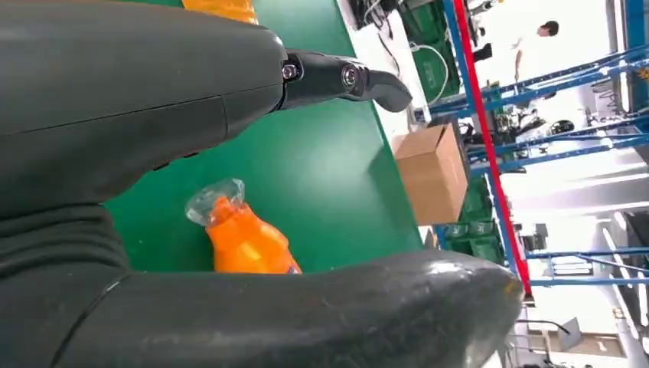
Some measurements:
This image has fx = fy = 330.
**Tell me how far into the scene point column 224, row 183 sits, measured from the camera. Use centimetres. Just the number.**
35.9

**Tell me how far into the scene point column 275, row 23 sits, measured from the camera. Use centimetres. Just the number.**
54.2

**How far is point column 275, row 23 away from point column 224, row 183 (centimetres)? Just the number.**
32.3

